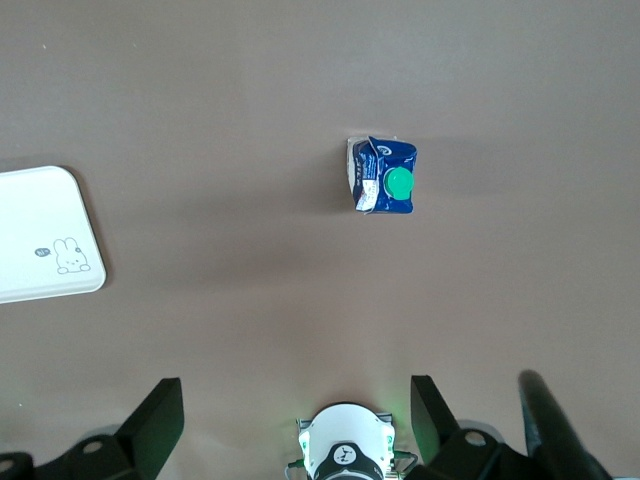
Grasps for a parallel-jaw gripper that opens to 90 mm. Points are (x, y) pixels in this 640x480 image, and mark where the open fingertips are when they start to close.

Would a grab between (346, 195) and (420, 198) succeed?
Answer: Yes

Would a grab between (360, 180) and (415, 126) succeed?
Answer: No

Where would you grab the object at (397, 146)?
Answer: [[351, 173], [419, 177]]

